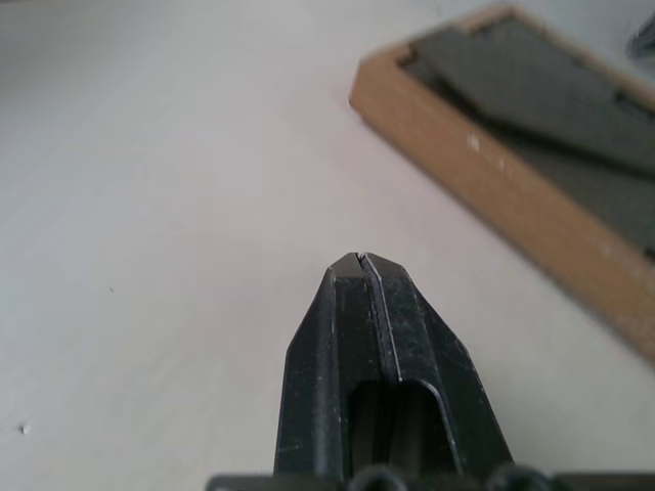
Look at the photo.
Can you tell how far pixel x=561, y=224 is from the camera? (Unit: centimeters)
13.6 centimeters

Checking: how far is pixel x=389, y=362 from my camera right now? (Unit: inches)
2.4 inches

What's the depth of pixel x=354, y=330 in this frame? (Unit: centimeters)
6.4 centimeters

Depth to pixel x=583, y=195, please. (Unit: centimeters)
14.0 centimeters

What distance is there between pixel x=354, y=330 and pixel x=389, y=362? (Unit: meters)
0.007 meters

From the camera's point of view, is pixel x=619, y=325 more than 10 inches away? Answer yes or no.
no

